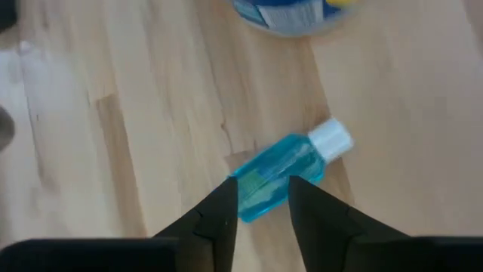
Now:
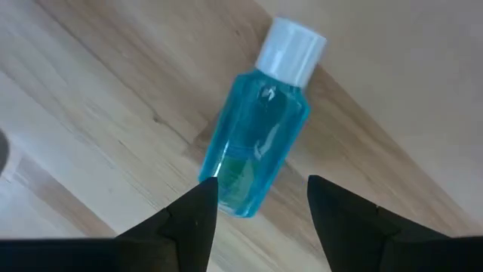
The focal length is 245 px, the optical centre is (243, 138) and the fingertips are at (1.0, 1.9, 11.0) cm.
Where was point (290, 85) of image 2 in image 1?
[320, 156]
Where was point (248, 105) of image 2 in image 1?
[288, 152]
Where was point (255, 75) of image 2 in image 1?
[303, 139]
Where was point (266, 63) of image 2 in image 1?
[313, 137]
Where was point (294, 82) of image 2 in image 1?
[323, 156]
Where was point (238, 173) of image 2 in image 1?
[258, 187]
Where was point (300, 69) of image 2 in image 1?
[330, 152]
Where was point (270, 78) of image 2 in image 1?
[311, 145]
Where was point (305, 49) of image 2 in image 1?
[338, 143]
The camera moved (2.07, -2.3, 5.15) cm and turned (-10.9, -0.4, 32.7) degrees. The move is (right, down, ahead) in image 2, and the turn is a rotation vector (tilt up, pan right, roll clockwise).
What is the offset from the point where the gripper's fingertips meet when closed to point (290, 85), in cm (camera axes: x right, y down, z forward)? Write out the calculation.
Same point in image 1: (320, 156)
Lens distortion: small
Without the rotation = (320, 156) rotated by (10.9, 0.4, -32.7) degrees = (308, 66)
Parallax in y = 66 - 85 = -19 px
Pixels from centre = 66 - 138 = -72 px
Depth = (focal length · move down - pixels from centre · move ahead) / parallax = (245 · (-2.3) - (-72) · 5.15) / (-19) = (-563.5 - (-370.8)) / (-19) = -192.7 / (-19) = 10.1 cm
Right of the camera = (x - centre x) · depth / focal length = (290 - 243) · 10.1 / 245 = 1.9 cm
Down from the camera = (y - centre y) · depth / focal length = (85 - 138) · 10.1 / 245 = -2.2 cm
From the fingertips = (right, down, depth) - fingertips = (1.9, -2.2, 10.1) - (1.0, 1.9, 11.0) = (0.9, -4.1, -0.9) cm
Between the fingers? no
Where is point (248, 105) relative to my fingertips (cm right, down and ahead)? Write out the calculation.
Same point in image 1: (288, 152)
Lens distortion: small
Without the rotation = (288, 152) rotated by (10.9, 0.4, -32.7) degrees = (278, 80)
Parallax in x = 278 - 248 = 30 px
Pixels from centre = 278 - 243 = 35 px
Depth = (focal length · move right - pixels from centre · move ahead) / parallax = (245 · 2.07 - 35 · 5.15) / 30 = (507.15 - 180.25) / 30 = 326.9 / 30 = 10.9 cm
Right of the camera = (x - centre x) · depth / focal length = (248 - 243) · 10.9 / 245 = 0.2 cm
Down from the camera = (y - centre y) · depth / focal length = (105 - 138) · 10.9 / 245 = -1.5 cm
From the fingertips = (right, down, depth) - fingertips = (0.2, -1.5, 10.9) - (1.0, 1.9, 11.0) = (-0.8, -3.4, -0.1) cm
Between the fingers? no
